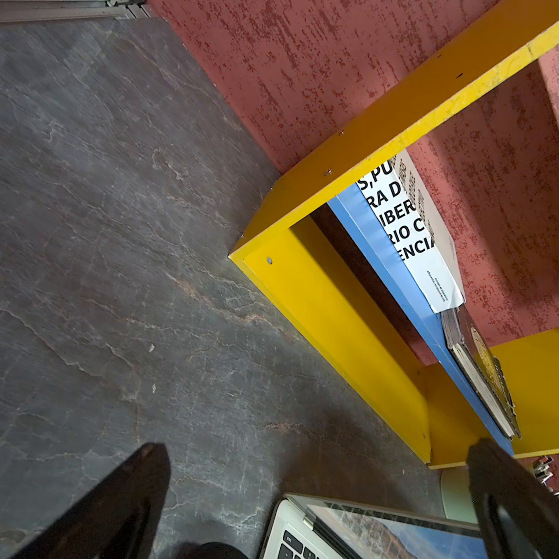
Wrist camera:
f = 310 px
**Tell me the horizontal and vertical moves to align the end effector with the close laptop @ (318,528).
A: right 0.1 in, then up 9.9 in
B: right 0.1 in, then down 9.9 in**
B: right 0.1 in, then down 9.9 in

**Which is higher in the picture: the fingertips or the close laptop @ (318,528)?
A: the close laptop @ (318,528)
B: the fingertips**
B: the fingertips

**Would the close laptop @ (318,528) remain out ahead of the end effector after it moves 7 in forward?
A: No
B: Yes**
A: No

